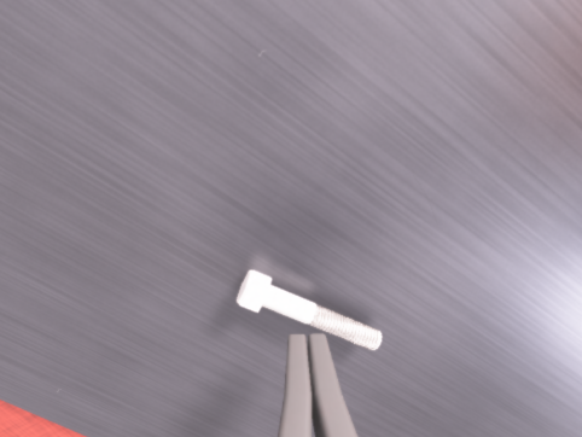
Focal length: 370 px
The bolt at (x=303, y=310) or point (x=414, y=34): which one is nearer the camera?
It looks like point (x=414, y=34) is nearer.
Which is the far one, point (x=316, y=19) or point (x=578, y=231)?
I think point (x=578, y=231).
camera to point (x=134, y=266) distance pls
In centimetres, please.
It's roughly 12.9 cm from the lens.
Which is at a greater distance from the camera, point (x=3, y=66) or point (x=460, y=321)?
Point (x=460, y=321) is the farther one.
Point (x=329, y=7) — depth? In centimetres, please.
The camera is 10.3 cm from point (x=329, y=7).
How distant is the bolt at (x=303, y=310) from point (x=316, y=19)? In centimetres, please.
I'd say 9.0 cm.
